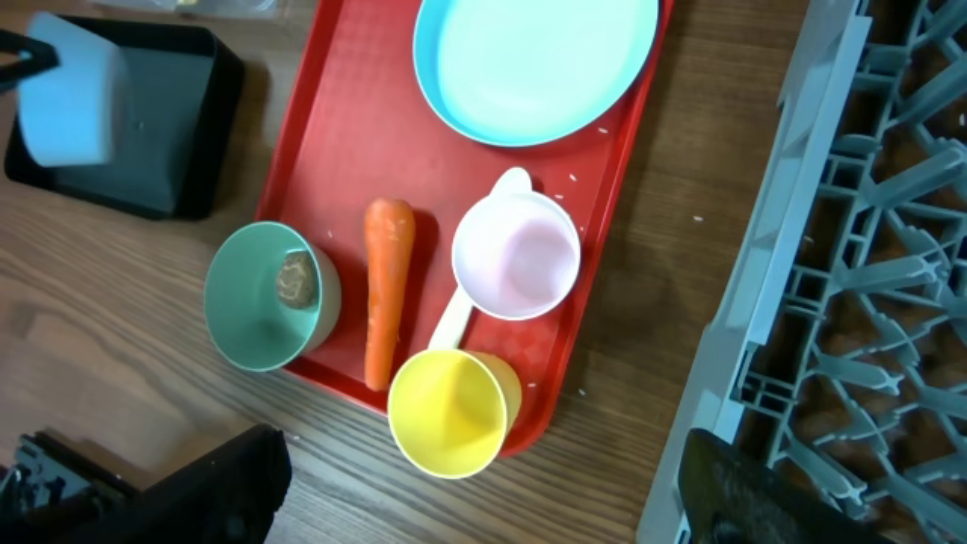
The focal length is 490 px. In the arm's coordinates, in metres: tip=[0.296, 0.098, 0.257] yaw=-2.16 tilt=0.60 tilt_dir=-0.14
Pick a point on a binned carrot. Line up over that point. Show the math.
Binned carrot: pixel (390, 224)
Where the gripper would land: (589, 358)
Error right in the picture ~ -0.139 m
Error up in the picture ~ 0.098 m
Picture right, in the arm's axes = (cos(yaw), sin(yaw)) = (cos(-2.16), sin(-2.16)) = (-0.556, -0.831)
Picture up, in the arm's axes = (-sin(yaw), cos(yaw)) = (0.831, -0.556)
Move = error right * picture right + error up * picture up = -0.139 * (-0.556, -0.831) + 0.098 * (0.831, -0.556) = (0.159, 0.061) m
Goal = tip + move = (0.296, 0.098) + (0.159, 0.061) = (0.455, 0.159) m
Length of the move = sqrt(0.159**2 + 0.061**2) = 0.170 m
Lined up to begin with (within 0.02 m)? 0.170 >= 0.02, so no
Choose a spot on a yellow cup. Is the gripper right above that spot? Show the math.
Yellow cup: pixel (455, 390)
Where the gripper would land: (589, 358)
Error right in the picture ~ -0.094 m
Error up in the picture ~ -0.023 m
Picture right, in the arm's axes = (cos(yaw), sin(yaw)) = (cos(-2.16), sin(-2.16)) = (-0.556, -0.831)
Picture up, in the arm's axes = (-sin(yaw), cos(yaw)) = (0.831, -0.556)
Move = error right * picture right + error up * picture up = -0.094 * (-0.556, -0.831) + (-0.023) * (0.831, -0.556) = (0.033, 0.091) m
Goal = tip + move = (0.296, 0.098) + (0.033, 0.091) = (0.329, 0.189) m
Length of the move = sqrt(0.033**2 + 0.091**2) = 0.097 m
Lined up (within 0.02 m)? 0.097 >= 0.02, so no
